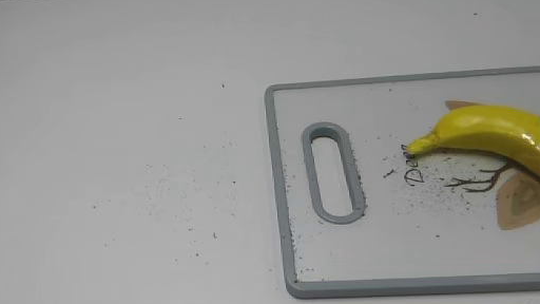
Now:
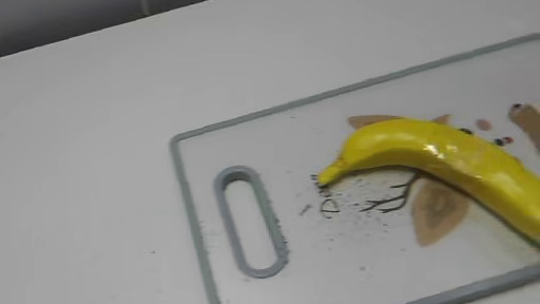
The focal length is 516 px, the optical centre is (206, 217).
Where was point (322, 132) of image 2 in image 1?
[418, 109]
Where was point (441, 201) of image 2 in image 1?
[529, 192]
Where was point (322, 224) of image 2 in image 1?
[404, 189]
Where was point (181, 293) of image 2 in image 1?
[254, 223]
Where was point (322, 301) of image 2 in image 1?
[392, 257]
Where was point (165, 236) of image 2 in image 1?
[246, 171]
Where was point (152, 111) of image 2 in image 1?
[253, 60]
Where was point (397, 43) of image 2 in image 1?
[507, 45]
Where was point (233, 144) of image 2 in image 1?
[328, 103]
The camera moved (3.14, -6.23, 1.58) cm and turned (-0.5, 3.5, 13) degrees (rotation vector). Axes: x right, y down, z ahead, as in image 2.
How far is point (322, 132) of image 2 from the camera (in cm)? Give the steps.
In image 1: (418, 109)
Lens distortion: small
Corrected for the turn = (418, 109) rotated by (0.5, -3.5, -13) degrees = (353, 66)
Parallax in y = 66 - 132 = -66 px
Pixels from centre = 66 - 217 = -151 px
Depth = (focal length * move down - pixels from centre * move ahead) / parallax = (516 * (-6.23) - (-151) * 1.58) / (-66) = (-3214.68 - (-238.58)) / (-66) = -2976.1 / (-66) = 45.1 cm
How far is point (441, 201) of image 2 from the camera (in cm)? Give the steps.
In image 1: (529, 192)
Lens distortion: small
Corrected for the turn = (529, 192) rotated by (0.5, -3.5, -13) degrees = (474, 122)
Parallax in y = 122 - 201 = -79 px
Pixels from centre = 122 - 217 = -95 px
Depth = (focal length * move down - pixels from centre * move ahead) / parallax = (516 * (-6.23) - (-95) * 1.58) / (-79) = (-3214.68 - (-150.1)) / (-79) = -3064.58 / (-79) = 38.8 cm
